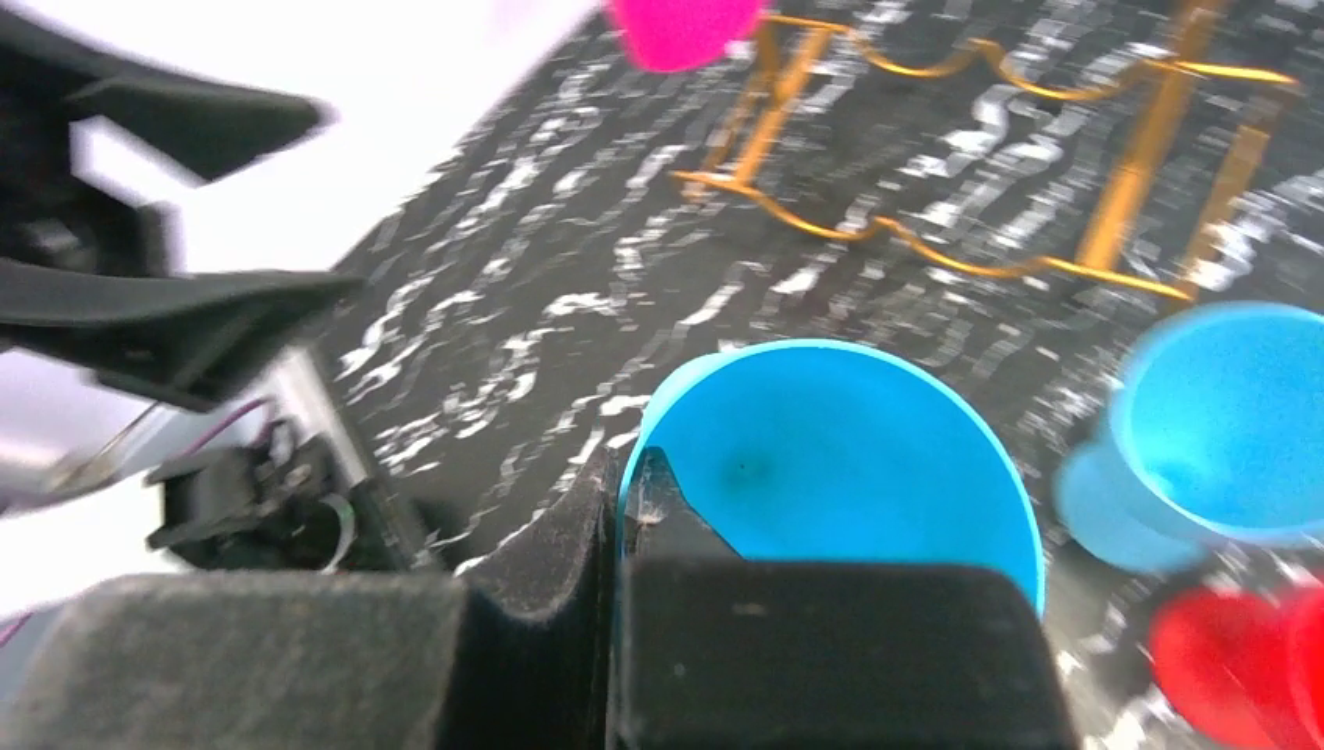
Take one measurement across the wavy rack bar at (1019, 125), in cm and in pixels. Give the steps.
True span: about 35.5 cm
Opposite edges: (746, 85), (1259, 161)
Span in pixels = sqrt((1259 - 746)^2 + (161 - 85)^2) = 519 px
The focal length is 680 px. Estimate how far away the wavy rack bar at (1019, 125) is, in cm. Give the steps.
Distance = focal length * true span / span in pixels = 680 * 35.5 / 519 = 46.5 cm
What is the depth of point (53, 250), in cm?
23.4
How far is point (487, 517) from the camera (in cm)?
52.3
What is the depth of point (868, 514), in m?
0.180
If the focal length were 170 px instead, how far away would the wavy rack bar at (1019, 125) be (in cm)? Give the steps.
Distance = focal length * true span / span in pixels = 170 * 35.5 / 519 = 11.6 cm
